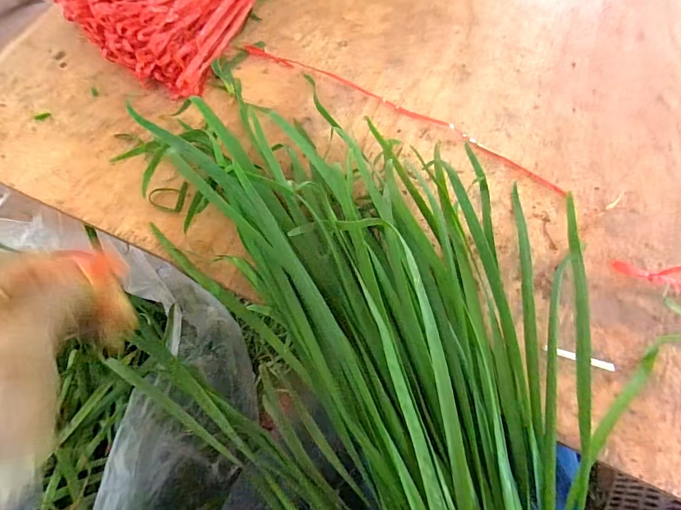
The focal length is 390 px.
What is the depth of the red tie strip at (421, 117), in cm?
37.3
